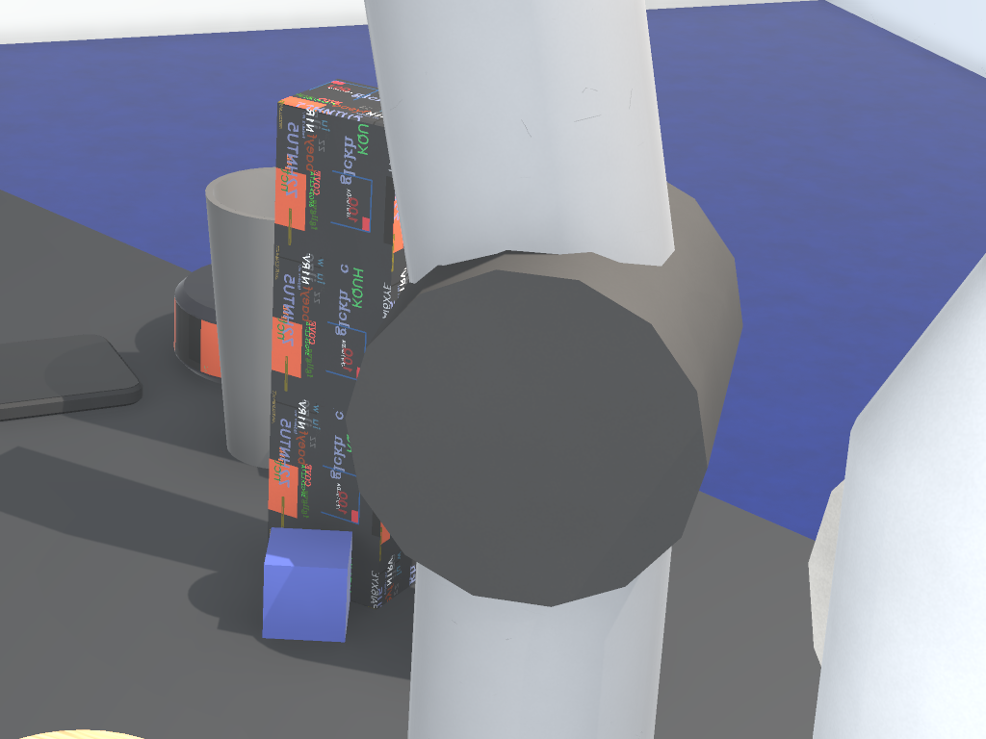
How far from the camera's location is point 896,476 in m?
0.472

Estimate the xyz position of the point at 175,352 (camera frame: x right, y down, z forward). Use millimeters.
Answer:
(-145, -8, 1106)

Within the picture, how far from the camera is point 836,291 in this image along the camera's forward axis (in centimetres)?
327.9

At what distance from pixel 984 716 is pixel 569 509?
0.529ft

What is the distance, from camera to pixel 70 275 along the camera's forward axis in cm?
120.4

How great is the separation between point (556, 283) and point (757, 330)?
256.3 cm

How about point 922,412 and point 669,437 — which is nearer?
point 922,412

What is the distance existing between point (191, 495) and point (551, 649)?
0.369m

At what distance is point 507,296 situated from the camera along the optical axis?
58.9 cm

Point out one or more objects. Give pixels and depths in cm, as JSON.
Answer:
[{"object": "cube", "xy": [307, 584], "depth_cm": 86.9}]

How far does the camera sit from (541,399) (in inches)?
23.53

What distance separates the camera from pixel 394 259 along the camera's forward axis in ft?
2.785

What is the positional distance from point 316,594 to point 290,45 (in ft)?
11.399

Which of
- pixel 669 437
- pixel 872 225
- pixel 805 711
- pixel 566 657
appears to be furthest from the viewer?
pixel 872 225

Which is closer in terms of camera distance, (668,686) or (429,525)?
(429,525)

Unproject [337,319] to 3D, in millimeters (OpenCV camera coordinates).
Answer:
(-56, -18, 868)

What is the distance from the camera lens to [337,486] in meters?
0.892

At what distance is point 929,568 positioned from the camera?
0.467m
